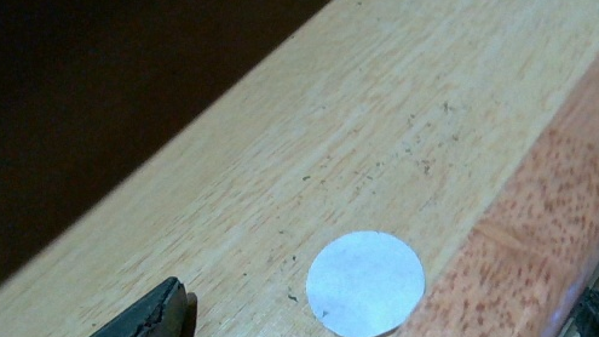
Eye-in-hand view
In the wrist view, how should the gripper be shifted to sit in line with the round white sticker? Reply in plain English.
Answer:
Just 0.3 cm left and 0.4 cm up.
